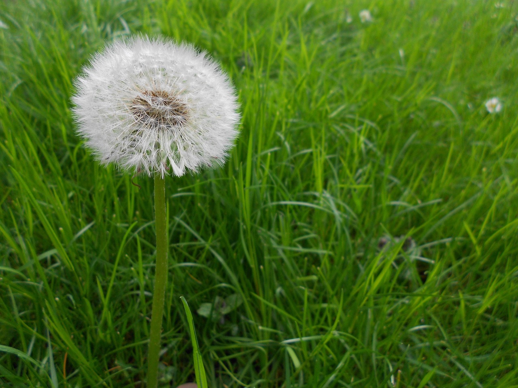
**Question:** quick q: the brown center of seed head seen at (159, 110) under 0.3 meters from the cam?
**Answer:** yes

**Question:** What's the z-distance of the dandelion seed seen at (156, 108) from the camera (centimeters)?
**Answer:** Around 15.4 centimeters.

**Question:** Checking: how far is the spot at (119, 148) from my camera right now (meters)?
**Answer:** 0.152 meters.

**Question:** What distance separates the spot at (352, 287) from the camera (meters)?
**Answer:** Somewhere near 0.202 meters.

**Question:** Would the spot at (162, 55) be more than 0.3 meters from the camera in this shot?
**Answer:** no

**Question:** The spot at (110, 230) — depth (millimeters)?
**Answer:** That's 196 millimeters.

